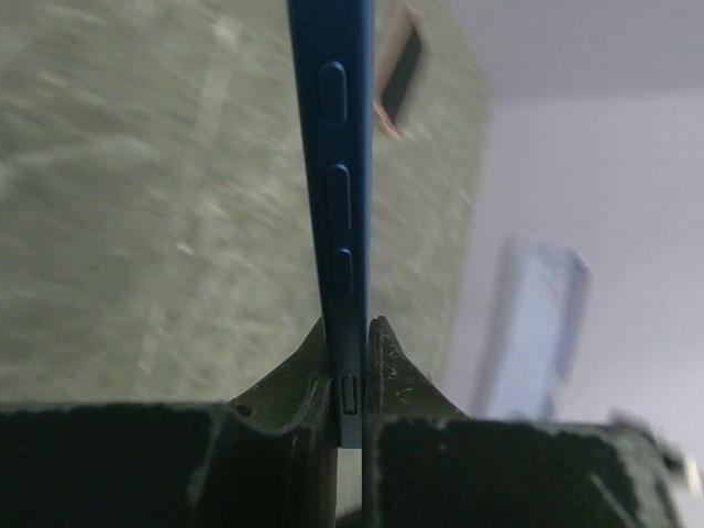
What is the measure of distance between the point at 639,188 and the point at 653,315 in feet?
0.70

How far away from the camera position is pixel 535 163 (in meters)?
0.86

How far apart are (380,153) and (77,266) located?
36.3cm

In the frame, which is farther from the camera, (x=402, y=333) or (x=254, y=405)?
(x=402, y=333)

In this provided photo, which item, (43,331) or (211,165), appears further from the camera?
(211,165)

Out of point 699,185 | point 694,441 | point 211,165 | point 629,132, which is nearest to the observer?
point 211,165

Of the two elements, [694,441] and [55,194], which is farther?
[694,441]

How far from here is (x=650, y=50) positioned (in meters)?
0.68

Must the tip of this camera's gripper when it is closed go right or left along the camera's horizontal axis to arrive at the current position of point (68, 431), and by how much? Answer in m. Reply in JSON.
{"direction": "left", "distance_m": 0.022}

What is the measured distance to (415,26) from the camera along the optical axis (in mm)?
591

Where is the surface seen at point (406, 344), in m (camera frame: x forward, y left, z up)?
(0.674, -0.078, -0.115)

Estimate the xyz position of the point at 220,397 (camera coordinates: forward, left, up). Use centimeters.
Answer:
(38.5, 10.5, -10.7)

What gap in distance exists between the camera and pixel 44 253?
0.872ft

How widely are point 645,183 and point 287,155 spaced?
64.2 cm

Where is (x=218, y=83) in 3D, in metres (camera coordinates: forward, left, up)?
(0.351, 0.097, 0.132)

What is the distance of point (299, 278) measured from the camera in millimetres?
455

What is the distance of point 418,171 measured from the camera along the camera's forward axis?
0.65 metres

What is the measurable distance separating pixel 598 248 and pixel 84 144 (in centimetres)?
75.7

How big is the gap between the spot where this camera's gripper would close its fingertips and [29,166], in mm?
212

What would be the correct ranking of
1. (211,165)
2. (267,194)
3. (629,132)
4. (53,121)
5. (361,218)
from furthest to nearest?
1. (629,132)
2. (267,194)
3. (211,165)
4. (53,121)
5. (361,218)

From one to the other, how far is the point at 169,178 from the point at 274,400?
0.916 feet

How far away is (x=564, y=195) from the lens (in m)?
0.82

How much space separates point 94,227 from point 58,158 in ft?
0.14

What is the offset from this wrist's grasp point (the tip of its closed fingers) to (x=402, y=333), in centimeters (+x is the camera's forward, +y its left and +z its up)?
(51.1, -6.8, -7.9)

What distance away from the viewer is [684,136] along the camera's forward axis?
74.5 centimetres

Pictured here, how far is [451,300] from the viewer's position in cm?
81.6

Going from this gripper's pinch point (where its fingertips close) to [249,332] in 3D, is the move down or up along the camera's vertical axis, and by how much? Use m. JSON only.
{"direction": "down", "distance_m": 0.039}
